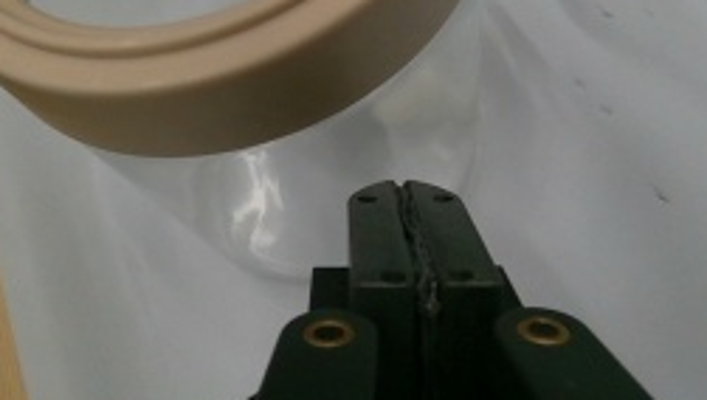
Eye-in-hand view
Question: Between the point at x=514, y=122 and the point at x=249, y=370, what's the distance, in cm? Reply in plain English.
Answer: A string stretched from the point at x=514, y=122 to the point at x=249, y=370 would measure 9.1 centimetres.

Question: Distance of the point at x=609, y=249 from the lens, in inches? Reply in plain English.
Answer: The point at x=609, y=249 lies at roughly 5.6 inches from the camera.

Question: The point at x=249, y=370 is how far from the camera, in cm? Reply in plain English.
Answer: The camera is separated from the point at x=249, y=370 by 14.7 centimetres.

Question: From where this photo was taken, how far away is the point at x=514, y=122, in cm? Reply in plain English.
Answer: The estimated depth of the point at x=514, y=122 from the camera is 15.9 centimetres.

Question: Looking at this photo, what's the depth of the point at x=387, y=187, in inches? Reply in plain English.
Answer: The distance from the camera to the point at x=387, y=187 is 4.3 inches.

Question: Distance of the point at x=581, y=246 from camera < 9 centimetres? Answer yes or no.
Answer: No

